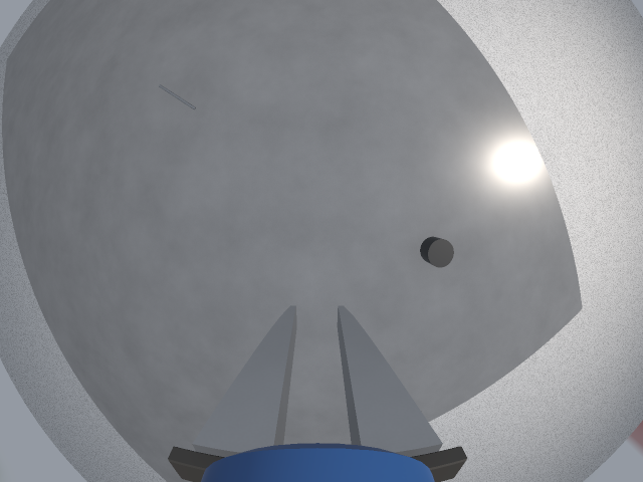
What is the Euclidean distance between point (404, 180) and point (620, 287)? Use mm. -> 2087 mm
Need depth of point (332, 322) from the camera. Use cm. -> 24.4 cm
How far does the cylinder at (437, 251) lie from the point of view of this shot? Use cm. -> 21.1 cm
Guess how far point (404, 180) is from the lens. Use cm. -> 22.7 cm
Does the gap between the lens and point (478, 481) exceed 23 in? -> Yes
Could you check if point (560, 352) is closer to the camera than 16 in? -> No
